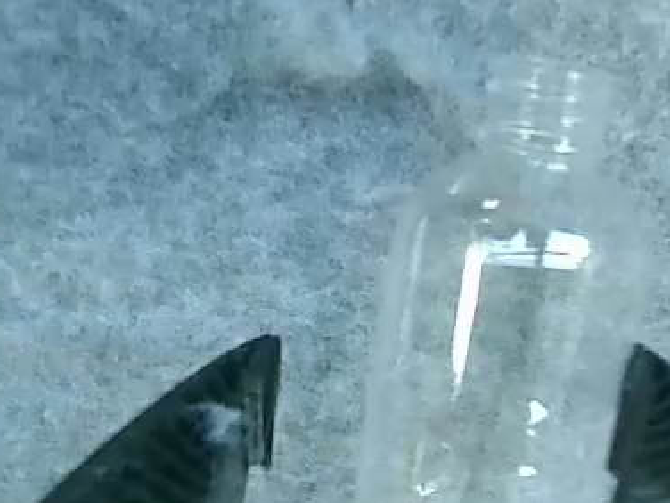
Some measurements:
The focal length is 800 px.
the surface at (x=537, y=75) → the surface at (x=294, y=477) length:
0.090 m.
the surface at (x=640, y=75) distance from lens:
0.134 m.
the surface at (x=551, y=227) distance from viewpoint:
0.144 m.
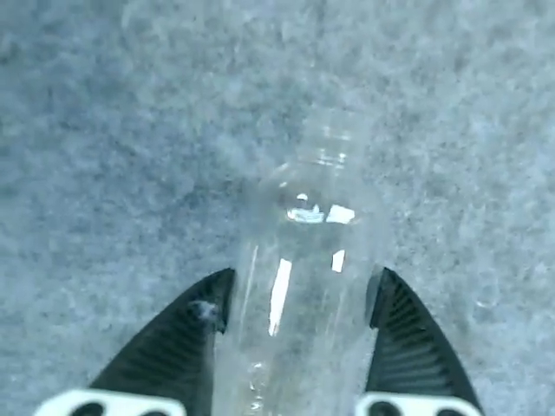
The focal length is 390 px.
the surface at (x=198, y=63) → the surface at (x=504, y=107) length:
0.095 m.
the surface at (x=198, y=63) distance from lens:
0.114 m.
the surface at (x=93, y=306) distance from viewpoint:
0.128 m.
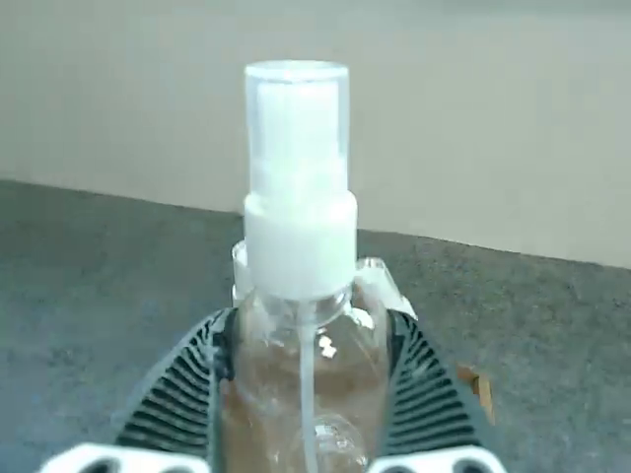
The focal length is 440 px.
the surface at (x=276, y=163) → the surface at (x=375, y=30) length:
0.268 m.
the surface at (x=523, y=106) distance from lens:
0.323 m.
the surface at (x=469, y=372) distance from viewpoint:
0.251 m.
